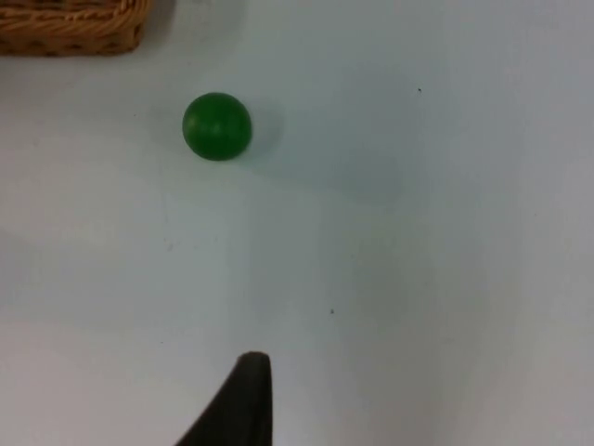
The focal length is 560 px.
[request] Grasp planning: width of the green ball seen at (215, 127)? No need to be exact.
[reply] Around 0.04 metres across.
